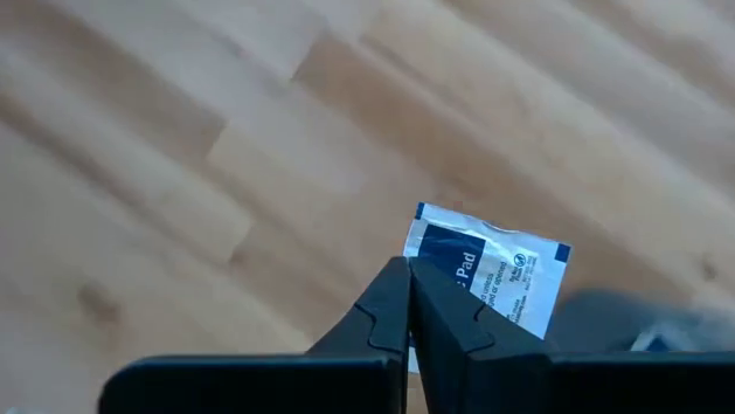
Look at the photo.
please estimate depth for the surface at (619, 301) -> 9.4 inches
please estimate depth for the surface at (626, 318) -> 9.3 inches
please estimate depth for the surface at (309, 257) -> 9.7 inches
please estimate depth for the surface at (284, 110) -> 9.5 inches
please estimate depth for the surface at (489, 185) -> 9.4 inches
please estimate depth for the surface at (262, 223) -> 9.7 inches
